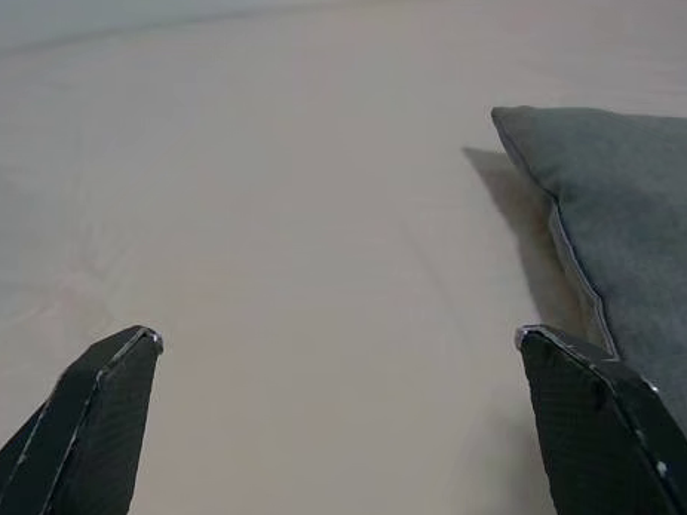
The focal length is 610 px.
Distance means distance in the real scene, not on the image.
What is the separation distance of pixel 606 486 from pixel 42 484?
7.1cm

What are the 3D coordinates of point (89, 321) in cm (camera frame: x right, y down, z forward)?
(-18.7, 4.7, 43.1)

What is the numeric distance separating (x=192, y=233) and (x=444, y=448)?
10.59 inches

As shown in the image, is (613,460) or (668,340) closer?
(613,460)

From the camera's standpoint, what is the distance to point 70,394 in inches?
3.04

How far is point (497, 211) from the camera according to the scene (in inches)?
21.02

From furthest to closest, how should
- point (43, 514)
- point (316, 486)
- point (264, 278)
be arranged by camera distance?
point (264, 278) → point (316, 486) → point (43, 514)

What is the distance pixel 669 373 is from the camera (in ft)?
1.085

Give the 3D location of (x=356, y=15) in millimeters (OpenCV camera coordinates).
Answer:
(17, -333, 847)

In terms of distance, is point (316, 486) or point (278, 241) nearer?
point (316, 486)

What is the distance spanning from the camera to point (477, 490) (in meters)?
0.347

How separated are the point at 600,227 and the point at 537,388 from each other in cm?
34.4

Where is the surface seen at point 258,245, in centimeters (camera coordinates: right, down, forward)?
(-7.0, -1.0, 49.1)

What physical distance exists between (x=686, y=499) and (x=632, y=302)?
330 millimetres

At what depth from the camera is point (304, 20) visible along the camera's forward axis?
0.835 m

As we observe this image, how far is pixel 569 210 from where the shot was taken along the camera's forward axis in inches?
17.72

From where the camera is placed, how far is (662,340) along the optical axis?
13.58 inches

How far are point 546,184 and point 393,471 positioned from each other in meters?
0.253

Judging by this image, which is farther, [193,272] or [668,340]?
[193,272]

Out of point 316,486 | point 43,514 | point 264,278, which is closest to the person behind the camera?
point 43,514

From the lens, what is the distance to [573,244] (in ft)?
1.427

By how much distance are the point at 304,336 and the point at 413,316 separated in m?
0.080

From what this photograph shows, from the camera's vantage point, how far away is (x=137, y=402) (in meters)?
0.096
